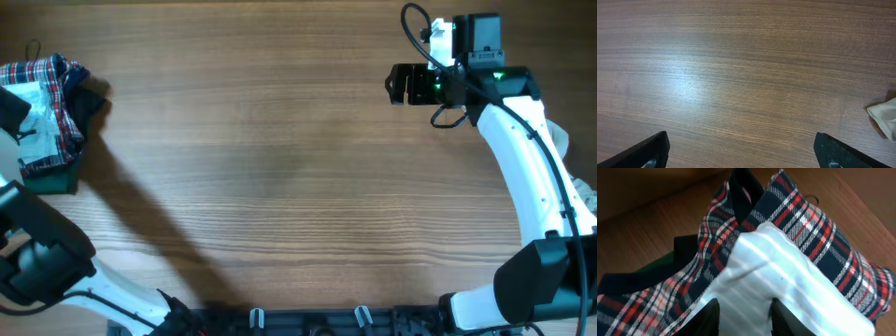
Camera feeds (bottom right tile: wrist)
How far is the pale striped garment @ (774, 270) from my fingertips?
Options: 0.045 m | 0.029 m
0.029 m
